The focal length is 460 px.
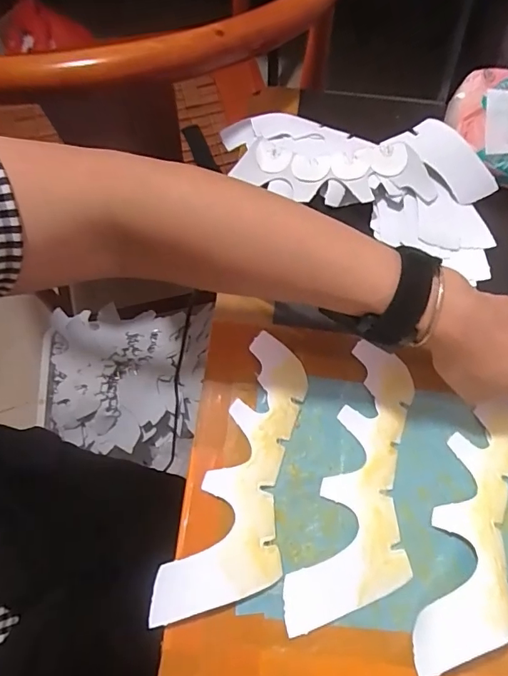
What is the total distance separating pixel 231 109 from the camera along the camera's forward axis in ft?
1.622

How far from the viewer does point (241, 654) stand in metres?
0.310

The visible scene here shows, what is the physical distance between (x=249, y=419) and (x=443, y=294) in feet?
0.550

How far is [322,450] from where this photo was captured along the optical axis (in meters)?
0.357

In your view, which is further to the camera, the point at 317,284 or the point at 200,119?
the point at 200,119

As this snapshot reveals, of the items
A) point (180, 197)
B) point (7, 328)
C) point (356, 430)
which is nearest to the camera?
point (180, 197)

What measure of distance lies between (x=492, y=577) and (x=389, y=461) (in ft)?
0.321

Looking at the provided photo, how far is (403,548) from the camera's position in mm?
336

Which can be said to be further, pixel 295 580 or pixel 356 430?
pixel 356 430

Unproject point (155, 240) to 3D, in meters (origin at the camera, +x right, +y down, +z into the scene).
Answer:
(-0.053, -0.053, 0.250)

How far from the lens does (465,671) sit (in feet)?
1.010

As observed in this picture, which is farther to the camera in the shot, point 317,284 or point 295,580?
point 295,580

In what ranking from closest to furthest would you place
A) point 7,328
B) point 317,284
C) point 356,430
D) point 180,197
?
point 180,197 < point 317,284 < point 356,430 < point 7,328

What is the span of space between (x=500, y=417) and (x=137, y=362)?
0.654m

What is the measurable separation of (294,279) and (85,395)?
2.220 feet

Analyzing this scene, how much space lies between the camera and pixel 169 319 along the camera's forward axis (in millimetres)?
919

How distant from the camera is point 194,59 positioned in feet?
1.255

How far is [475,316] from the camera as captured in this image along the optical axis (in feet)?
0.943

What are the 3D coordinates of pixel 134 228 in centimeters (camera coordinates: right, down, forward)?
(-6.3, -5.8, 24.4)

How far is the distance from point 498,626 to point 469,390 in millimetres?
150

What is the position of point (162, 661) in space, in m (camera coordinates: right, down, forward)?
(-0.061, 0.217, 0.309)

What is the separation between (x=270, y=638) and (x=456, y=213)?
0.381 metres

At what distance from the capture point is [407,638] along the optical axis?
31.4 centimetres
